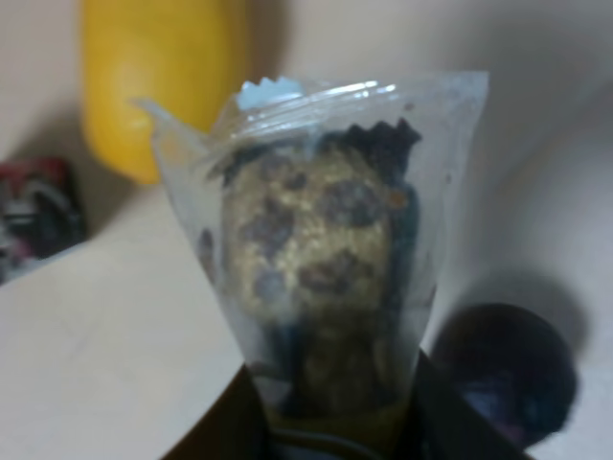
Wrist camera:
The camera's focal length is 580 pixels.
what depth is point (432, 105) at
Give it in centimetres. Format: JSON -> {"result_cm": 24.8}
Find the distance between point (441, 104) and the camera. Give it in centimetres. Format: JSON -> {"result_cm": 24.8}
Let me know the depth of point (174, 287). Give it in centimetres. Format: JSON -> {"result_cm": 26.4}
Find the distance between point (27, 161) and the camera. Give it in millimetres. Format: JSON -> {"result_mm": 246}
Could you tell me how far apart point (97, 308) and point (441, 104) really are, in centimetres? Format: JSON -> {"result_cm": 17.7}
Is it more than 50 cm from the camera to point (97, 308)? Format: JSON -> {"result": false}
